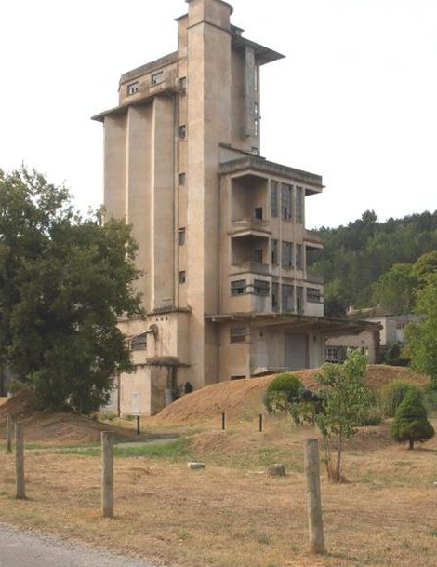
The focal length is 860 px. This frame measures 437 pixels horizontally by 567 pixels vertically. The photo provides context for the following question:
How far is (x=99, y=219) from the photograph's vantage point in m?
40.6

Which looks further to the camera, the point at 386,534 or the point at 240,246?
the point at 240,246

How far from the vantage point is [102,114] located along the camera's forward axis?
73.4 meters

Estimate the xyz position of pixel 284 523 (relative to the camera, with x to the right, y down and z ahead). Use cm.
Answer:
(98, 358, 1289)

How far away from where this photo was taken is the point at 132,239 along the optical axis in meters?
41.8

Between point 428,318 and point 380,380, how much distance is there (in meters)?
7.68

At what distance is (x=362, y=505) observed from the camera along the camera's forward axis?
1590 centimetres

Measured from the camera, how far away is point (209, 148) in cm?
6239

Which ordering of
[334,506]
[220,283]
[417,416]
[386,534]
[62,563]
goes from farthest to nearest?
[220,283], [417,416], [334,506], [386,534], [62,563]

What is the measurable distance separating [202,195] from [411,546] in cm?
5172

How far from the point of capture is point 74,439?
34.2m

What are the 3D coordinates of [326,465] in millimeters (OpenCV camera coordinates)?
(2589, 4333, 20602)

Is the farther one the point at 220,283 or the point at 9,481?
the point at 220,283

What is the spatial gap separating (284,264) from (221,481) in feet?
151

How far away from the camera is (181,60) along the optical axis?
6531 cm

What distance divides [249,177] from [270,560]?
54118 millimetres

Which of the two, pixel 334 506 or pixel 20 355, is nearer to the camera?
pixel 334 506

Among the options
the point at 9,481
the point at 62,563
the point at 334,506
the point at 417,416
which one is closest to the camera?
the point at 62,563

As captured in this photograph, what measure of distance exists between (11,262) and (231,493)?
23032 mm

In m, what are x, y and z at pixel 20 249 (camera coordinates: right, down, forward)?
(-8.70, -1.47, 37.76)

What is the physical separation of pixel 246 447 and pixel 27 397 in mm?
15626

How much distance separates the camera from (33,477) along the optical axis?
64.1 feet

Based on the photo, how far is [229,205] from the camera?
62.2 meters
